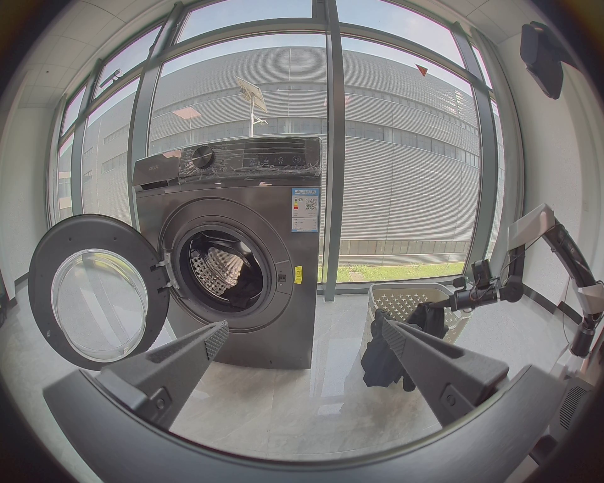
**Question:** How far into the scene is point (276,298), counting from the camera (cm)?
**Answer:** 47.7 centimeters

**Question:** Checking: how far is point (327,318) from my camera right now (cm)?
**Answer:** 91.8 centimeters

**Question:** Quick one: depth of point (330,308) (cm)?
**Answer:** 101.6 centimeters

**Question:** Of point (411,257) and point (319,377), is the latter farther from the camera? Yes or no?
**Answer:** no

